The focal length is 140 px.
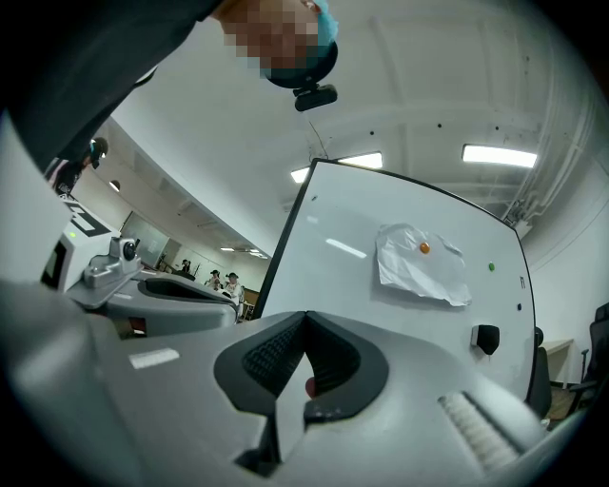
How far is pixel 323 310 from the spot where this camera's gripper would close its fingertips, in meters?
0.186

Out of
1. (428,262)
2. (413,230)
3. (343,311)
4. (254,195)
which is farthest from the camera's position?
(254,195)

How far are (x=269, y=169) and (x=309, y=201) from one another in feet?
9.660

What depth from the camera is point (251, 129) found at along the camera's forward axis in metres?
2.110

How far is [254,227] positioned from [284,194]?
111.3 cm

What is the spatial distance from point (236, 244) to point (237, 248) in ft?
0.537

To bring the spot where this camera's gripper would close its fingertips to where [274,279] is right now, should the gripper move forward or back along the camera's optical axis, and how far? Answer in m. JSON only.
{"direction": "forward", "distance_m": 0.193}

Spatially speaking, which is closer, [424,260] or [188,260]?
[424,260]

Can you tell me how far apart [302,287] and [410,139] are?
265.8 centimetres

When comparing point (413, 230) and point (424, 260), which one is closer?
point (424, 260)

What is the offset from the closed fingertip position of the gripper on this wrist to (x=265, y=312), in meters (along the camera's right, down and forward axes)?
(-0.074, 0.091, 0.159)

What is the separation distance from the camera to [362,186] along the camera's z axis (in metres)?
0.426

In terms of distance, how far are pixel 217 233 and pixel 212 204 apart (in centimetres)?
320.1

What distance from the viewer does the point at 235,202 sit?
2868 millimetres

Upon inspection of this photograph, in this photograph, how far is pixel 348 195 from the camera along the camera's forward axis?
40.9 centimetres

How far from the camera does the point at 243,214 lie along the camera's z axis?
10.066ft

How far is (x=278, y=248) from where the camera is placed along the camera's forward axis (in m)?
0.333

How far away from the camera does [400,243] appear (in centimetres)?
32.1

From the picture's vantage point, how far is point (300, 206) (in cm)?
39.2

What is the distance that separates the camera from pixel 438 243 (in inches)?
12.54

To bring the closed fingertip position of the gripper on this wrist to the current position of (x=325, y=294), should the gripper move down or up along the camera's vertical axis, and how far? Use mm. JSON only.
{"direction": "down", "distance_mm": 56}

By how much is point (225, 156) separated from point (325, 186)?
2961 mm

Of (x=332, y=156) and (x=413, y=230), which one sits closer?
(x=413, y=230)

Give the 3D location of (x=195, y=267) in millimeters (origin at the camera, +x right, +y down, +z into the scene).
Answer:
(-4112, 990, 4516)

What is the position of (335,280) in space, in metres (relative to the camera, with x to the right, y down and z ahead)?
(0.063, 0.083, 0.296)

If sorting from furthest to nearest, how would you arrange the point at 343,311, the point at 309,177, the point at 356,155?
the point at 356,155 > the point at 309,177 > the point at 343,311

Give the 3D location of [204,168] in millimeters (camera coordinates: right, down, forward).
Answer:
(-1894, -1349, 2165)
